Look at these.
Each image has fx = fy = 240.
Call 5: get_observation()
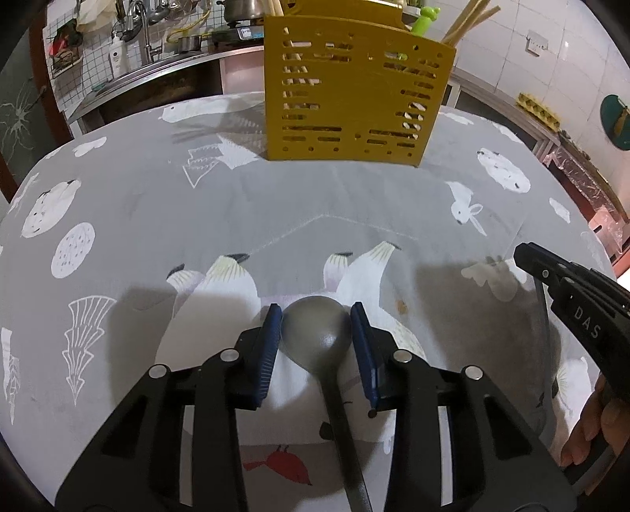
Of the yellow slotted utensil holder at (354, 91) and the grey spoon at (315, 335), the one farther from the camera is the yellow slotted utensil holder.
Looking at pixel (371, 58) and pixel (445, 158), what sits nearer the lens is pixel (371, 58).
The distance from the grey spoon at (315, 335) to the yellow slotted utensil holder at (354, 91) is 6.8 in.
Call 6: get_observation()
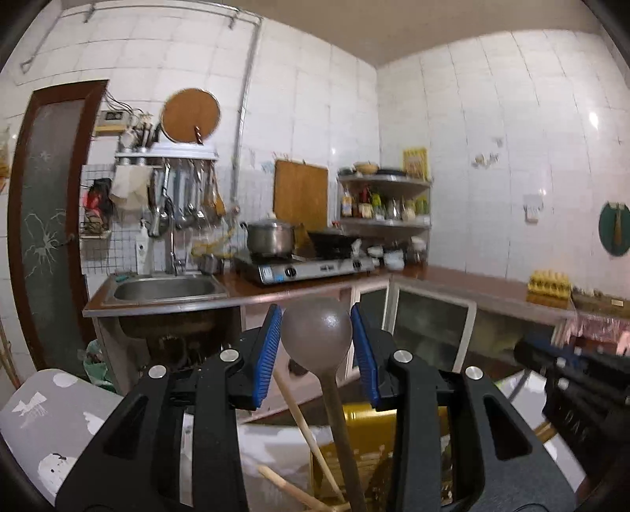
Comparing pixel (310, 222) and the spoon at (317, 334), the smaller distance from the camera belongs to the spoon at (317, 334).
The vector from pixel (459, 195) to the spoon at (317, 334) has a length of 72.9 in.
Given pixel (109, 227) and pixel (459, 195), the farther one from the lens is pixel (459, 195).
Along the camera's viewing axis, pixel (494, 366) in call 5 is 4.4 in out.
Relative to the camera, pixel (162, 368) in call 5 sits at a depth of 2.5 in.
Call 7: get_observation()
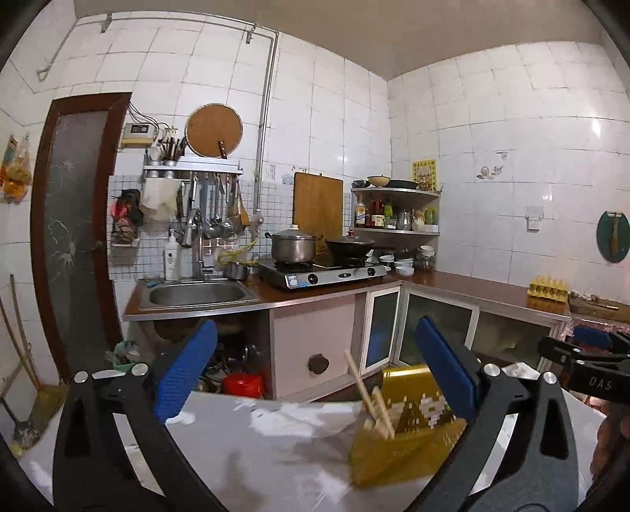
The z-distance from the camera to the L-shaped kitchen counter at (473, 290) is 48.9 in.
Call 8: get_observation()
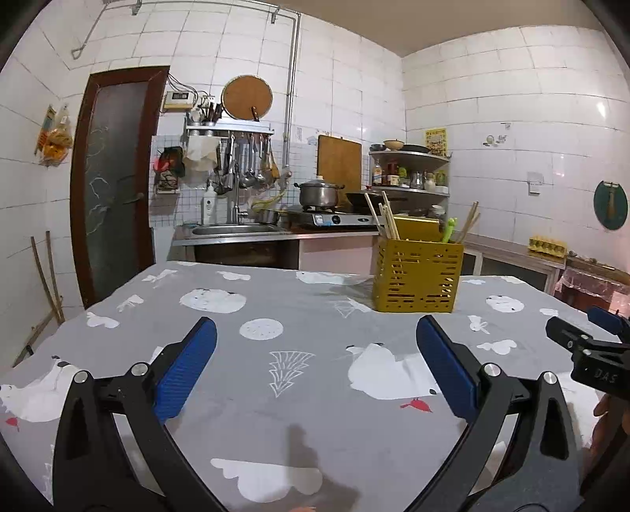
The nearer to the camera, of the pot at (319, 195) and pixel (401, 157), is the pot at (319, 195).
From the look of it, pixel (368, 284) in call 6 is 51.3 in from the camera.
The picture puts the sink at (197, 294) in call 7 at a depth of 41.0 in.
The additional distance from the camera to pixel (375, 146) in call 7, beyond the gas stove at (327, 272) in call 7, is 33.1 in.
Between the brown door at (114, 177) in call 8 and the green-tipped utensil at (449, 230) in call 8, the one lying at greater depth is the brown door.
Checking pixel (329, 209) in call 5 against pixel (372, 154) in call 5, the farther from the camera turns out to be pixel (372, 154) in call 5.
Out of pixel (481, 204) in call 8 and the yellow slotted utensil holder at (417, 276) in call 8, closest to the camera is the yellow slotted utensil holder at (417, 276) in call 8.
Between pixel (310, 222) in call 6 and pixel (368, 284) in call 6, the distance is 25.4 in.
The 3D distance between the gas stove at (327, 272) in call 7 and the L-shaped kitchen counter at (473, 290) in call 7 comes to 35.7 in.
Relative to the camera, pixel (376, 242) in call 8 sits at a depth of 62.2 in.
